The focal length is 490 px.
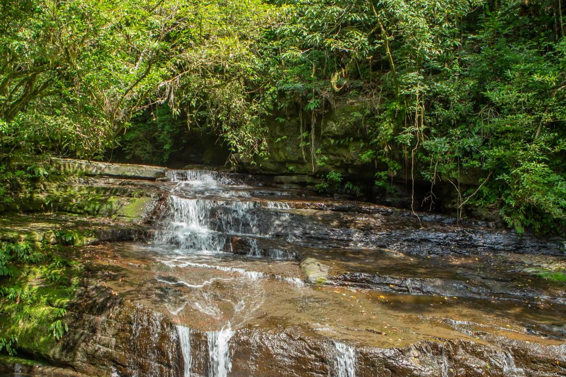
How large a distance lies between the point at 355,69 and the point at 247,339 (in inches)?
454

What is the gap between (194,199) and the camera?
12.5m

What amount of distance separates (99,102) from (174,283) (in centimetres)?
454

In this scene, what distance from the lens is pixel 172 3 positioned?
38.0ft

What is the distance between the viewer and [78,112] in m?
10.6

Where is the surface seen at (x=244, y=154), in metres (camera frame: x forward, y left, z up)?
(16.01, 1.23, 1.07)

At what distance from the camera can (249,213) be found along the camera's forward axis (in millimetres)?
12209

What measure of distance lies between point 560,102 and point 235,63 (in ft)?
27.1

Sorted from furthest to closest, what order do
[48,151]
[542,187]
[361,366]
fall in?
1. [48,151]
2. [542,187]
3. [361,366]

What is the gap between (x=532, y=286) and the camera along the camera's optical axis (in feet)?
29.5

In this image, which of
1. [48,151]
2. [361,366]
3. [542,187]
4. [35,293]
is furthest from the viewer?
[48,151]

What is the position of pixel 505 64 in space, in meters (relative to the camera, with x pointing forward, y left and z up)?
(13.64, -6.10, 3.37)

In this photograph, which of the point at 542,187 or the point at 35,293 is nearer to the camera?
the point at 35,293

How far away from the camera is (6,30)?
29.2ft

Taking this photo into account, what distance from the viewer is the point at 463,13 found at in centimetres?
1391

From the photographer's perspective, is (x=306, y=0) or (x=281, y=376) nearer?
(x=281, y=376)

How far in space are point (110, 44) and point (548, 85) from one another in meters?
10.3

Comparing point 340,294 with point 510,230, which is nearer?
point 340,294

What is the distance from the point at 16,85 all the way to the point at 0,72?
1.49 ft

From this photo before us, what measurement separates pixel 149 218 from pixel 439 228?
7182 millimetres

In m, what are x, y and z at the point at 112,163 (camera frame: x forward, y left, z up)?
(16.02, 5.52, 0.76)

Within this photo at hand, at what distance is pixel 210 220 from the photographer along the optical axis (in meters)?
12.1

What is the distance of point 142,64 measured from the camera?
1115 cm
